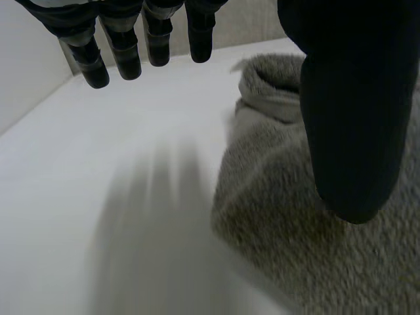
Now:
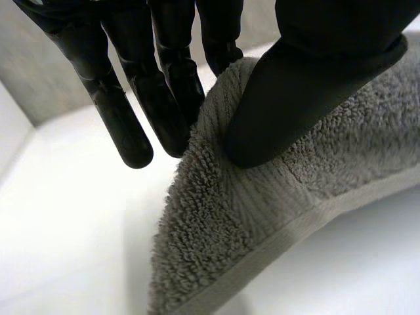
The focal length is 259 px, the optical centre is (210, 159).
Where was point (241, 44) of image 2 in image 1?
[276, 32]
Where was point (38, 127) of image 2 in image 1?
[75, 75]
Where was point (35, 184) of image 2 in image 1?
[62, 113]
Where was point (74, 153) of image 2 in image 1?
[101, 96]
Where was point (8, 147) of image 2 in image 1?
[47, 82]
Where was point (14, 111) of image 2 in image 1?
[58, 55]
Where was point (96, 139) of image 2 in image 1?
[122, 88]
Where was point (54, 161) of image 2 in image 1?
[83, 99]
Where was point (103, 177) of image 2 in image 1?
[120, 115]
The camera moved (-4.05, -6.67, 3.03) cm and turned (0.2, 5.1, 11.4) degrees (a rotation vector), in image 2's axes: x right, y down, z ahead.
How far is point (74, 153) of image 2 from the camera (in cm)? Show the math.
Same point in image 1: (101, 96)
Lens distortion: small
With the camera's turn undone = (101, 96) rotated by (-0.2, -5.1, -11.4) degrees = (62, 120)
Parallax in y = 120 − 153 = -33 px
Pixels from centre = 120 − 159 = -39 px
Depth = (focal length × move down − pixels from centre × move ahead) ÷ parallax = (259 × (-6.67) − (-39) × 3.03) ÷ (-33) = (-1727.53 − (-118.17)) ÷ (-33) = -1609.36 ÷ (-33) = 48.8 cm
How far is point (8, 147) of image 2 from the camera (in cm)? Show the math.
Same point in image 1: (47, 82)
Lens distortion: small
With the camera's turn undone = (47, 82) rotated by (-0.2, -5.1, -11.4) degrees = (0, 116)
Parallax in y = 116 − 147 = -31 px
Pixels from centre = 116 − 159 = -43 px
Depth = (focal length × move down − pixels from centre × move ahead) ÷ parallax = (259 × (-6.67) − (-43) × 3.03) ÷ (-31) = (-1727.53 − (-130.29)) ÷ (-31) = -1597.24 ÷ (-31) = 51.5 cm
